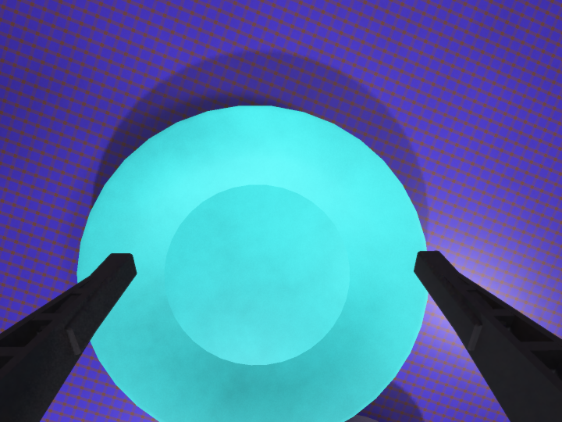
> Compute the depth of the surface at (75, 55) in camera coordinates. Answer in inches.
8 in.
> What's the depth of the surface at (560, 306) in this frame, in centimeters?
24 cm.
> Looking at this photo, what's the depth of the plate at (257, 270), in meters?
0.22 m.
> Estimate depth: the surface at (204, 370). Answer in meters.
0.22 m.
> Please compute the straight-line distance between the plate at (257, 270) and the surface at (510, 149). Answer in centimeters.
21 cm.
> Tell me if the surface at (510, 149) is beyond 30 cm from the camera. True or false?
False.
